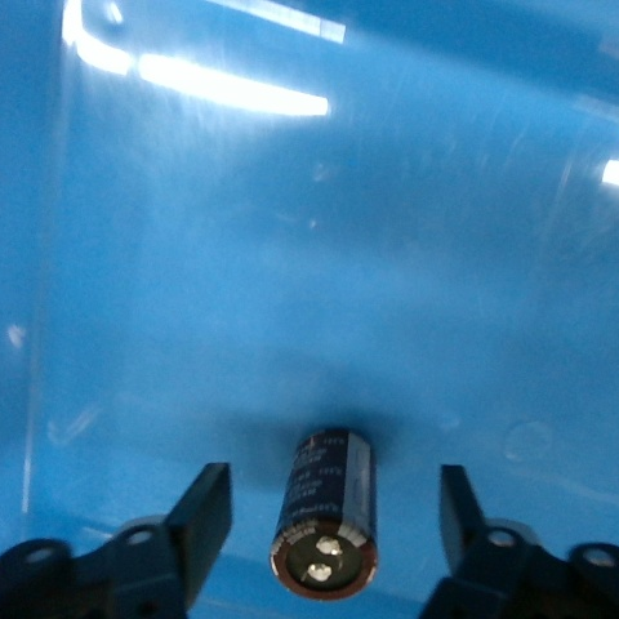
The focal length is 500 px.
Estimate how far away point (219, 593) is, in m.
0.20
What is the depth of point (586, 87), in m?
0.14
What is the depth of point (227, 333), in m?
0.16
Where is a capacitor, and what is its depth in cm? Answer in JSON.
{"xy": [323, 553], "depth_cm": 13.6}
